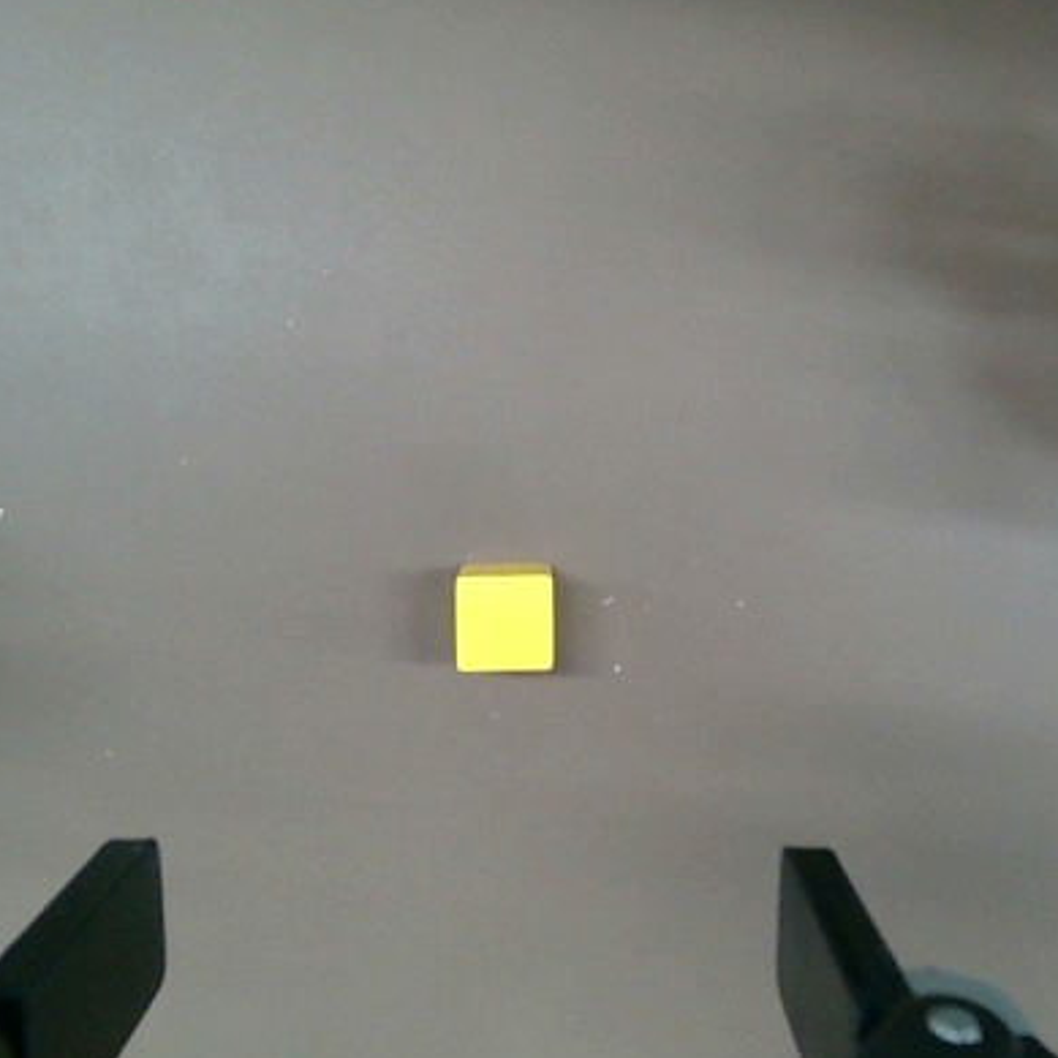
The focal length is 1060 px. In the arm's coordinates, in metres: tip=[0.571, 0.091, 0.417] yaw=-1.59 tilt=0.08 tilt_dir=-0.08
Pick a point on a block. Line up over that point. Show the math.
Block: at (504, 618)
Where the gripper would land: (520, 582)
Error right in the picture: about -0.009 m
Error up in the picture: about -0.018 m
Picture right, in the arm's axes = (cos(yaw), sin(yaw)) = (cos(-1.59), sin(-1.59)) = (-0.019, -1.000)
Picture up, in the arm's axes = (-sin(yaw), cos(yaw)) = (1.000, -0.019)
Move = error right * picture right + error up * picture up = -0.009 * (-0.019, -1.000) + (-0.018) * (1.000, -0.019) = (-0.018, 0.009) m
Target = tip + move = (0.571, 0.091) + (-0.018, 0.009) = (0.553, 0.100) m
Length of the move = sqrt((-0.018)^2 + 0.009^2) = 0.02012 m
Lined up before the move (within 0.02 m)? 0.02012 >= 0.02, so no
